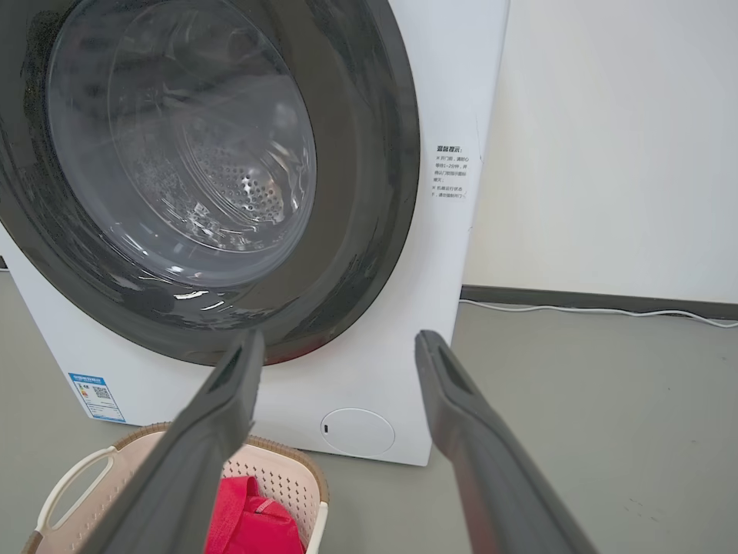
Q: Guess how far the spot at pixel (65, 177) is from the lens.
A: 43.2 centimetres
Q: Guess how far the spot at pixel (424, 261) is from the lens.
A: 45.5 centimetres
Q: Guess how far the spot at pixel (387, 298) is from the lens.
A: 48.2 centimetres
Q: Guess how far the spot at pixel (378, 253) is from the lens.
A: 40.8 centimetres
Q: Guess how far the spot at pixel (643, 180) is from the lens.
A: 90.2 centimetres
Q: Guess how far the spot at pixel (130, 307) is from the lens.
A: 46.7 centimetres
